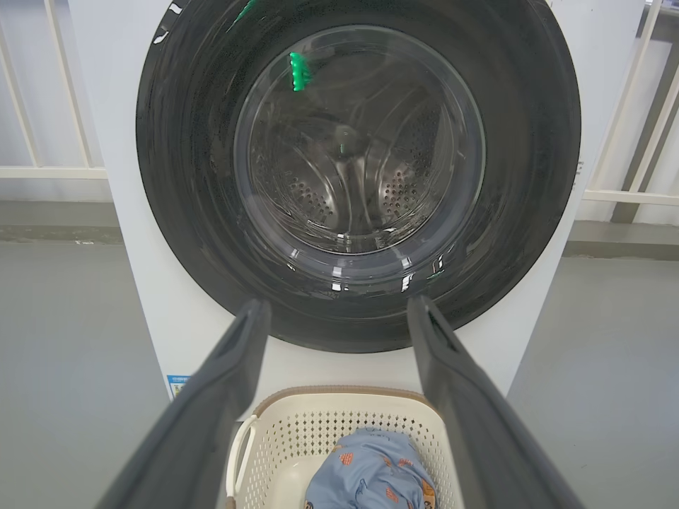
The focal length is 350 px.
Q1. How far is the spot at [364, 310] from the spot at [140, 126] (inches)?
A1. 13.4

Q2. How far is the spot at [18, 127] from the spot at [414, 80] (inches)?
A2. 55.1

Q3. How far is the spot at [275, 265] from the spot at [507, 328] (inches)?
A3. 14.3

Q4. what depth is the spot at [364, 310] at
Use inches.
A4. 18.7

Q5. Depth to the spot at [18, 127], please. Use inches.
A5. 44.6

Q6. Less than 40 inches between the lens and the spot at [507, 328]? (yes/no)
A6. yes

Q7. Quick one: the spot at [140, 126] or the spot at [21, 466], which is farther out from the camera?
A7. spot at [21, 466]

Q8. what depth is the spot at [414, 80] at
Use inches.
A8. 14.8

